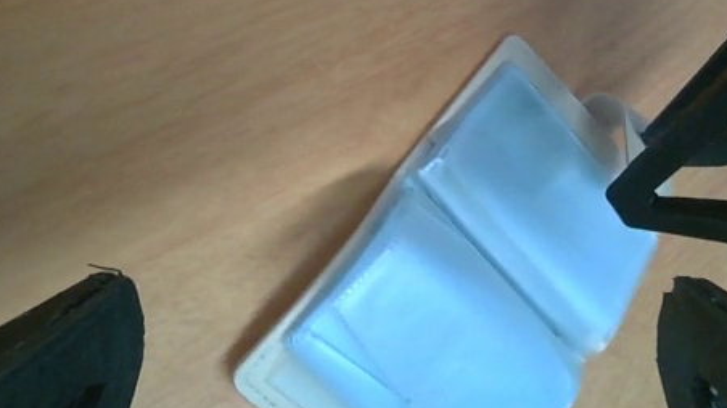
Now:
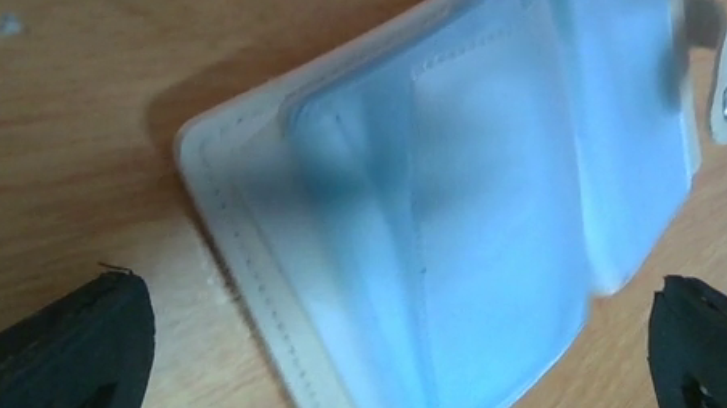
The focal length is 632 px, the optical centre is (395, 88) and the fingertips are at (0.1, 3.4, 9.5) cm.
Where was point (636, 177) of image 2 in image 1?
[585, 256]
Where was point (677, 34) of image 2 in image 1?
[588, 131]
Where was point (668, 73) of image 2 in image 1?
[589, 162]
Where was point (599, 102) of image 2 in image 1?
[520, 225]
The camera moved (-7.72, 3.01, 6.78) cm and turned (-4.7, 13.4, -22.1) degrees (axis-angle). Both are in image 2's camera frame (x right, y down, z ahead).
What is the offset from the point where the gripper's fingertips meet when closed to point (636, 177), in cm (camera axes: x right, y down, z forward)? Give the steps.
In image 1: (585, 256)
Lens distortion: small
With the camera's turn undone = (585, 256) rotated by (4.7, -13.4, 22.1) degrees = (370, 227)
Parallax in x = 370 - 636 = -266 px
Pixels from centre = 370 - 395 = -25 px
Depth = (focal length * move right - pixels from centre * move ahead) / parallax = (632 * (-7.72) - (-25) * 6.78) / (-266) = (-4879.04 - (-169.5)) / (-266) = -4709.54 / (-266) = 17.7 cm
Right of the camera = (x - centre x) * depth / focal length = (636 - 395) * 17.7 / 632 = 6.7 cm
Down from the camera = (y - centre y) * depth / focal length = (177 - 88) * 17.7 / 632 = 2.5 cm
Offset = (right, down, depth) - fingertips = (6.7, 2.5, 17.7) - (0.1, 3.4, 9.5) = (6.6, -0.9, 8.2) cm
Between the fingers? no
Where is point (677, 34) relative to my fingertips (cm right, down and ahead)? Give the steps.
In image 1: (588, 131)
Lens distortion: small
With the camera's turn undone = (588, 131) rotated by (4.7, -13.4, 22.1) degrees = (418, 118)
Parallax in x = 418 - 677 = -259 px
Pixels from centre = 418 - 395 = 23 px
Depth = (focal length * move right - pixels from centre * move ahead) / parallax = (632 * (-7.72) - 23 * 6.78) / (-259) = (-4879.04 - 155.94) / (-259) = -5034.98 / (-259) = 19.4 cm
Right of the camera = (x - centre x) * depth / focal length = (677 - 395) * 19.4 / 632 = 8.7 cm
Down from the camera = (y - centre y) * depth / focal length = (34 - 88) * 19.4 / 632 = -1.7 cm
Offset = (right, down, depth) - fingertips = (8.7, -1.7, 19.4) - (0.1, 3.4, 9.5) = (8.6, -5.1, 9.9) cm
Between the fingers? no
